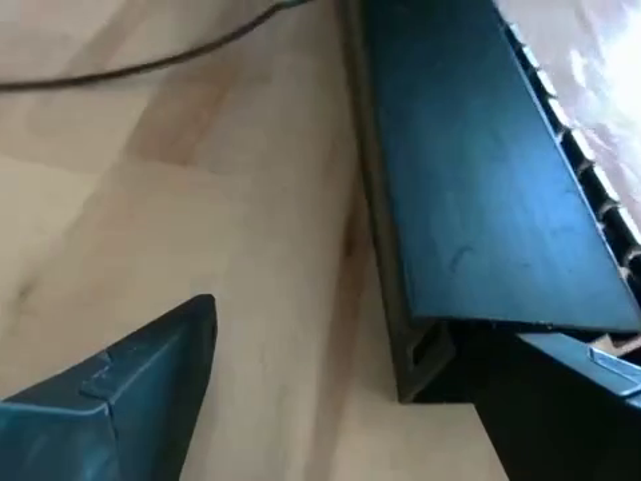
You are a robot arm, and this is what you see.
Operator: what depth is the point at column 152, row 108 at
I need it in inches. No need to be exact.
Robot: 7 inches.
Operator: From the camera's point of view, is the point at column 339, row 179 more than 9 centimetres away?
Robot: Yes.
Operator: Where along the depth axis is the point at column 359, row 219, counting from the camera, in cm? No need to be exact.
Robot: 16 centimetres.
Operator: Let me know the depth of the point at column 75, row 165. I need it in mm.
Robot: 156 millimetres.
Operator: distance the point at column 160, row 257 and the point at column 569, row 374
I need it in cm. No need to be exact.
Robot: 12 centimetres.
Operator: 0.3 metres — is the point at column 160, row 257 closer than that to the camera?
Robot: Yes.
